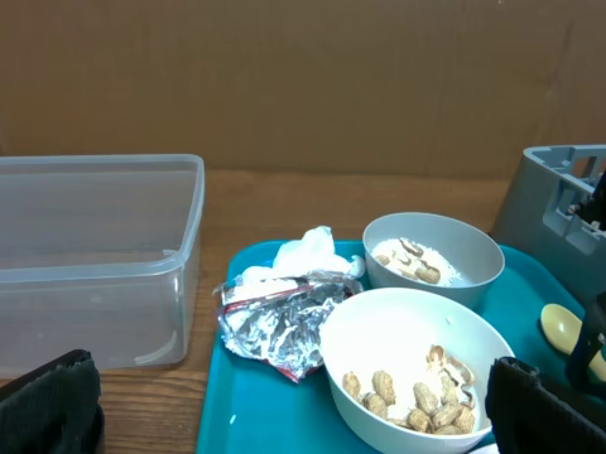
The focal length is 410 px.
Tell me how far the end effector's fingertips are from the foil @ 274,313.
21.4 centimetres

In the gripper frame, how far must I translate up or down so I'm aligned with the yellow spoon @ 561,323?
down: 14.0 centimetres

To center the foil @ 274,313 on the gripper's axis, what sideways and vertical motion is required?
left: 1.4 centimetres; down: 12.0 centimetres

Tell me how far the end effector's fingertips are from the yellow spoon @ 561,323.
31.9 centimetres

